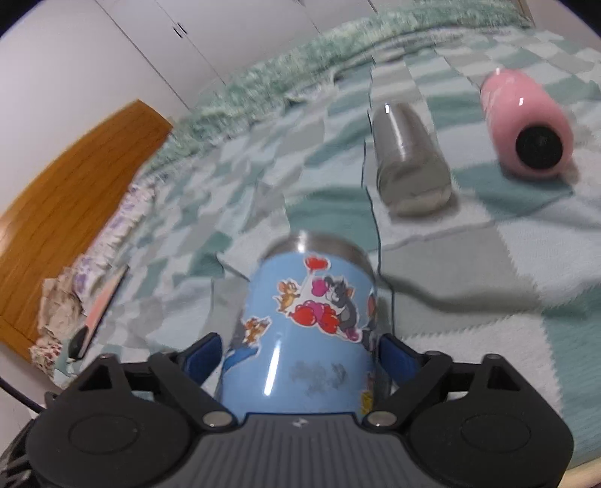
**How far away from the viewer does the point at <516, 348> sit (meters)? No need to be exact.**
about 0.12 m

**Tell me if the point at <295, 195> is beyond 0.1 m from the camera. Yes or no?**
yes

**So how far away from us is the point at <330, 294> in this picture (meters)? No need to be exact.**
about 0.12 m

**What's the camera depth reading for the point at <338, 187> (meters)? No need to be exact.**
about 0.30 m

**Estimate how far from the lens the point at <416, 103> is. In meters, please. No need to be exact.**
about 0.37 m

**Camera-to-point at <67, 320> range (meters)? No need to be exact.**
about 0.72 m

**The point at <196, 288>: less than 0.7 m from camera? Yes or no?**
yes

